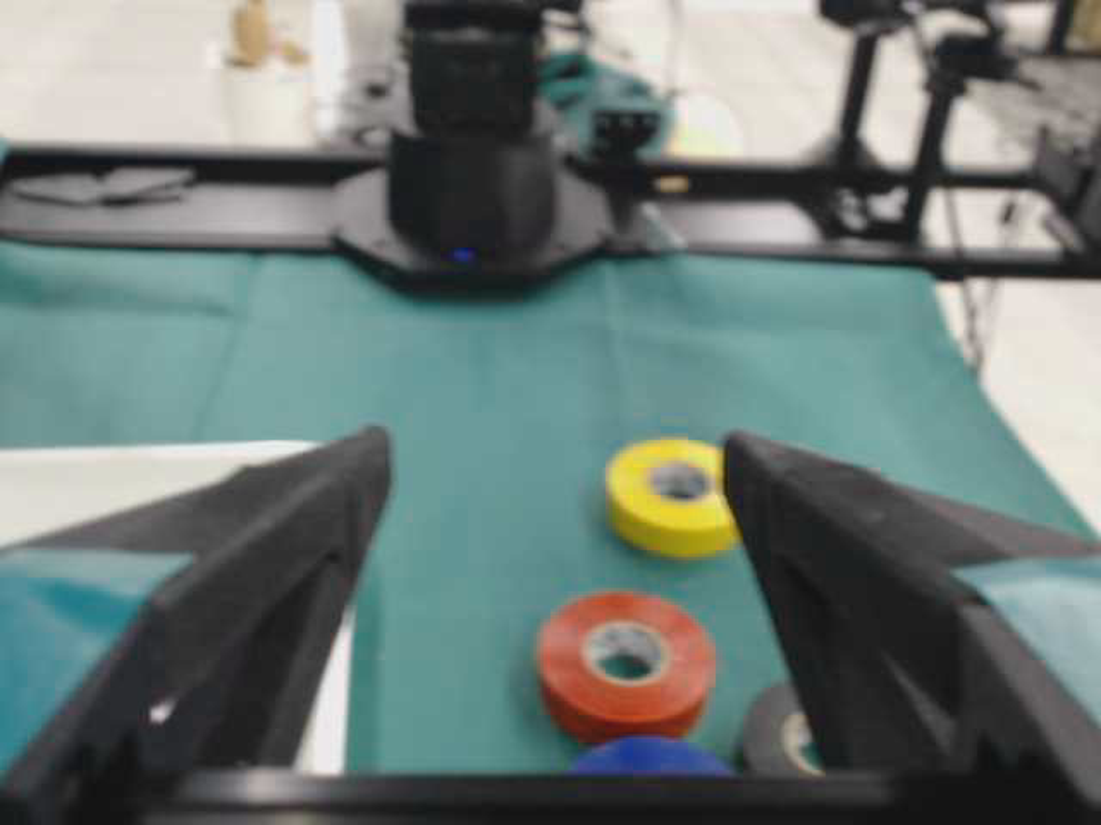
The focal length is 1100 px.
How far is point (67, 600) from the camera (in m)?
0.095
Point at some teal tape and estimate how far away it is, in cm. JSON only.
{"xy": [71, 602], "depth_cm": 9.5}
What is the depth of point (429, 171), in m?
0.756
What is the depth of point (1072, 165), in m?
0.872
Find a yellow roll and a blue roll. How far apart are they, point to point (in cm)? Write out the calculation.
Yellow roll: at (666, 506), depth ≈ 55.3 cm
Blue roll: at (637, 755), depth ≈ 42.7 cm
Offset in the image plane ≈ 9.0 cm
Depth offset = 55.3 - 42.7 = 12.6 cm
Total distance = √(offset in the image plane² + depth offset²) = √(9.0² + 12.6²) = 15.5 cm
